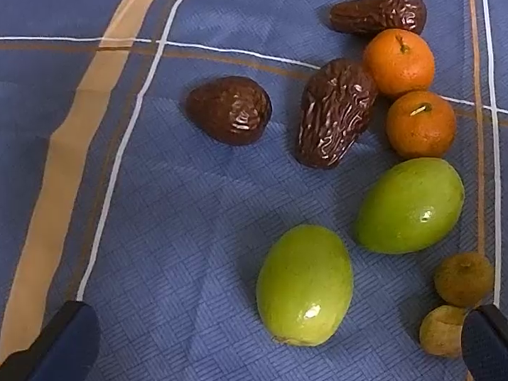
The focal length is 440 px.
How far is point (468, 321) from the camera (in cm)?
9.7
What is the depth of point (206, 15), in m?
0.264
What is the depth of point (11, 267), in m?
0.205
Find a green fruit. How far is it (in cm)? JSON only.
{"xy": [306, 271], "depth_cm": 16.7}
